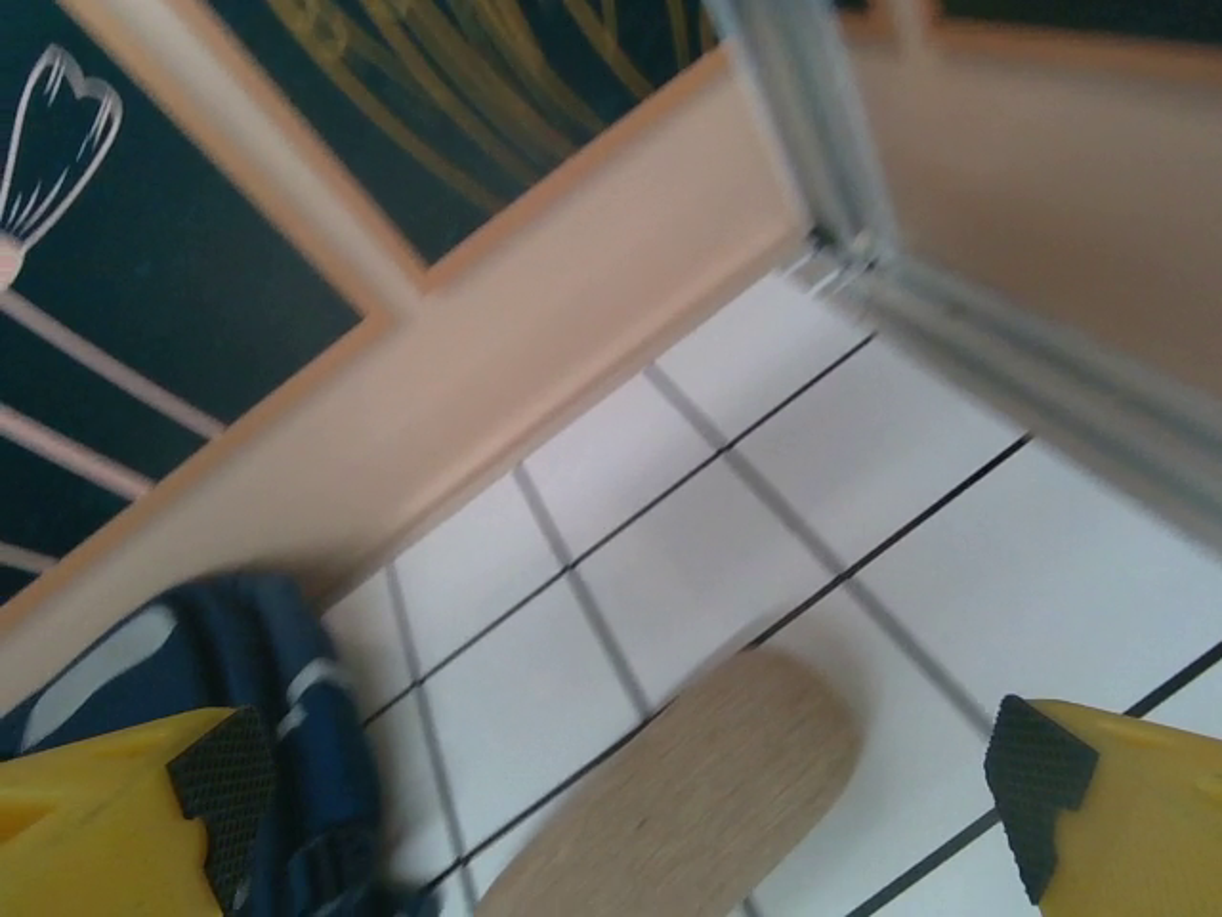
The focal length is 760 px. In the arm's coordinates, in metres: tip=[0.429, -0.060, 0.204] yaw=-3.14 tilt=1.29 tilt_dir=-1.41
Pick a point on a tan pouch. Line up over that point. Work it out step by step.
Tan pouch: pixel (688, 793)
Going straight down, the gripper lands: below the image
Error right in the image ~ -0.059 m
Error up in the image ~ 0.058 m
Image right, in the arm's axes = (cos(yaw), sin(yaw)) = (cos(-3.14), sin(-3.14)) = (-1.000, -0.002)
Image up, in the arm's axes = (-sin(yaw), cos(yaw)) = (0.002, -1.000)
Move = error right * image right + error up * image up = -0.059 * (-1.000, -0.002) + 0.058 * (0.002, -1.000) = (0.059, -0.058) m
Goal = tip + move = (0.429, -0.060) + (0.059, -0.058) = (0.488, -0.118) m
Length of the move = sqrt(0.059**2 + (-0.058)**2) = 0.083 m
Lined up to begin with (within 0.02 m)? 0.083 >= 0.02, so no
